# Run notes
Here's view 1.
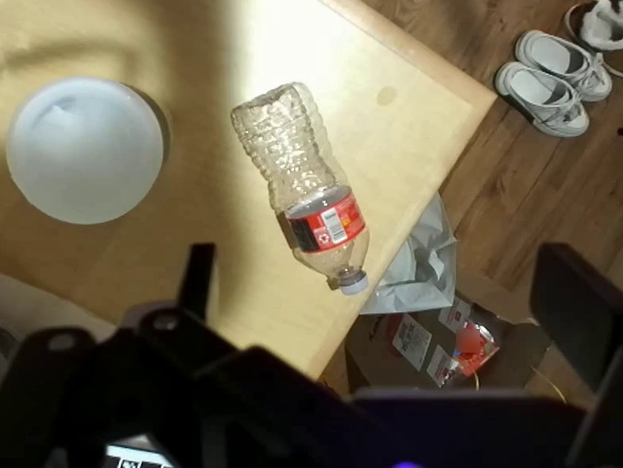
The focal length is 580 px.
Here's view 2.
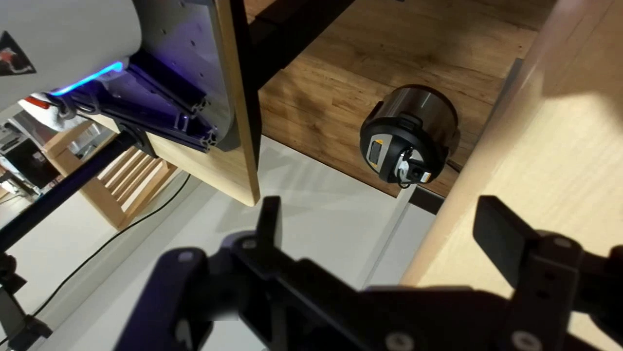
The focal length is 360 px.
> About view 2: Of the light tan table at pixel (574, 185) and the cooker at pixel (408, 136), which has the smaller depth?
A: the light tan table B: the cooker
A
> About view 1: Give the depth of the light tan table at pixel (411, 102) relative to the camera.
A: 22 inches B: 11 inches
A
